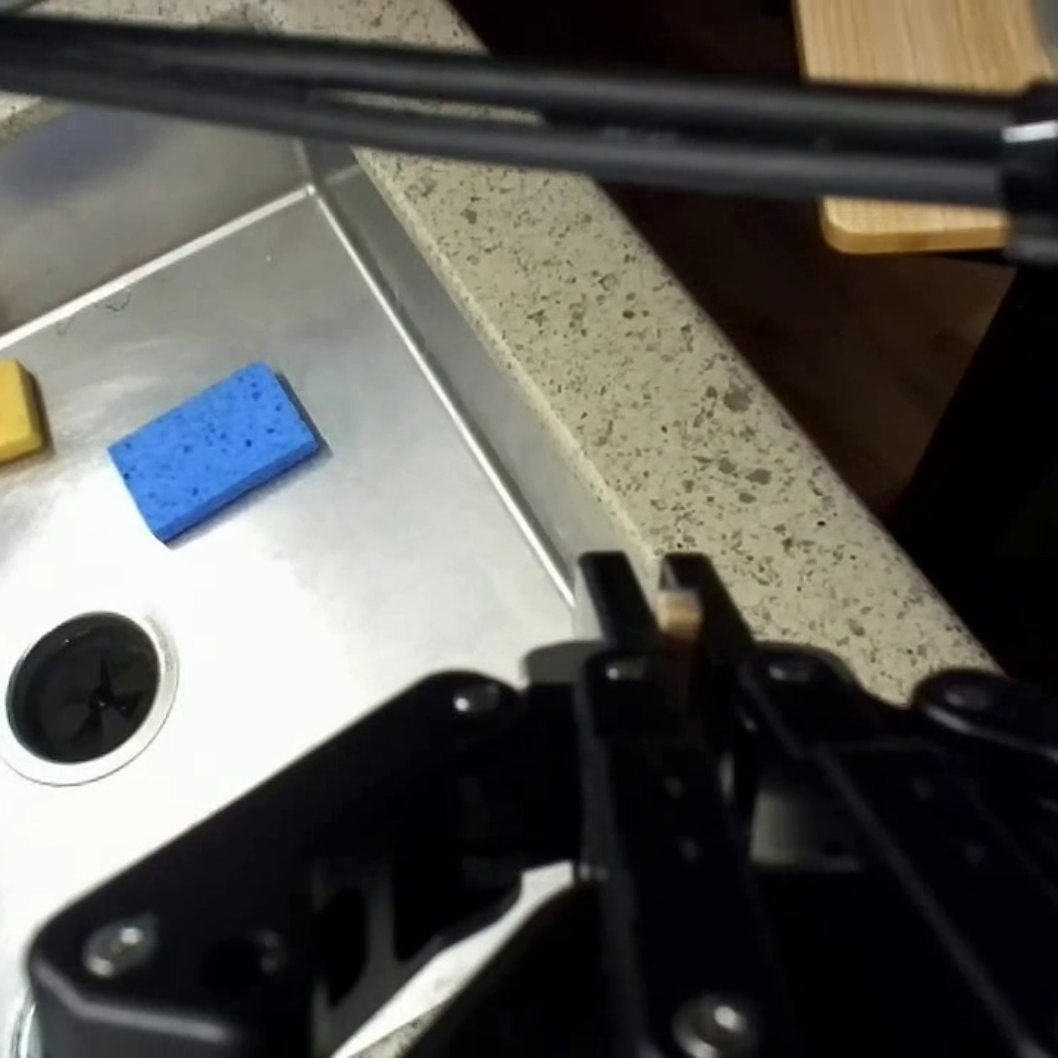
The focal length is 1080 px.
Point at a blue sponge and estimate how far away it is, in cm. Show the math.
Location: (234, 435)
Opposite edges: (134, 497), (293, 402)
Span in the image = sqrt((293 - 134)^2 + (497 - 402)^2) = 185 px
Physical span: about 11.0 cm
Depth = focal length * physical span / span in the image = 1080 * 11.0 / 185 = 64.2 cm
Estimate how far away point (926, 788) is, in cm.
9.8
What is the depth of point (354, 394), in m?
0.670
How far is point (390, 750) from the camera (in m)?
0.112
